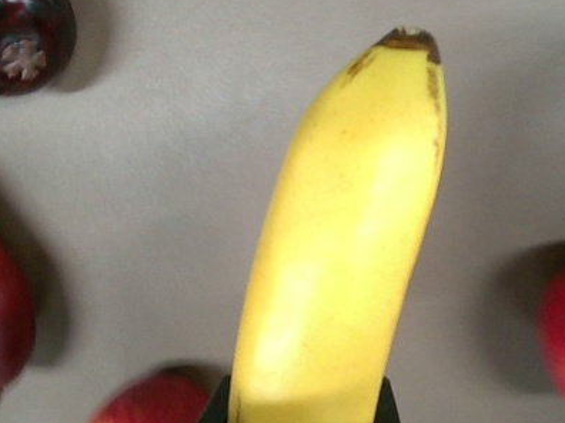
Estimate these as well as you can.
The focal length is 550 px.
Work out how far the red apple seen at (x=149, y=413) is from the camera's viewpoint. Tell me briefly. About 25.5 centimeters from the camera.
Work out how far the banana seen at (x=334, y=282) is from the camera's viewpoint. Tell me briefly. About 11.4 centimeters from the camera.
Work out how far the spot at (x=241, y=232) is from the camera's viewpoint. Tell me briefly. About 27.3 centimeters from the camera.
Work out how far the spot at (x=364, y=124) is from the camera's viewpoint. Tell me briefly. About 11.4 centimeters from the camera.
